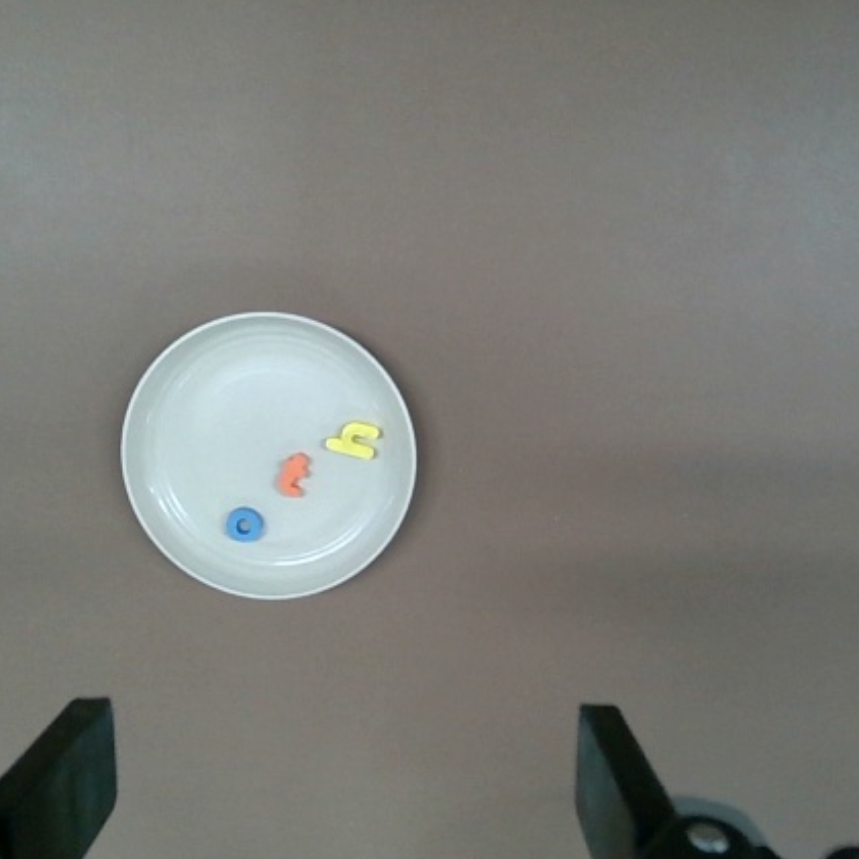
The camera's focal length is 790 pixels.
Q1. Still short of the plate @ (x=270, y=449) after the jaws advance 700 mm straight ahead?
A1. no

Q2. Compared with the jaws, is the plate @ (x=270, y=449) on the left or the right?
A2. left

